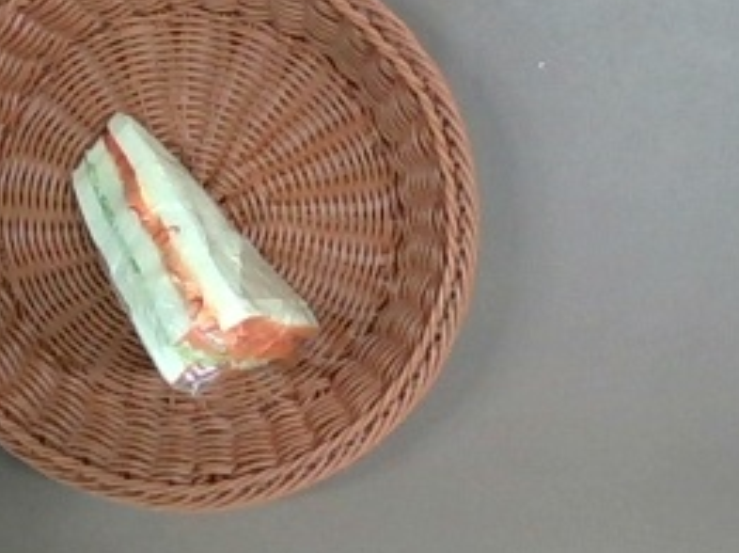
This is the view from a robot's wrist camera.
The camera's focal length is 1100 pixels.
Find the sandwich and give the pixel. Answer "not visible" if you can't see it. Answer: (181, 255)
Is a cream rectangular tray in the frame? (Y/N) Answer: N.
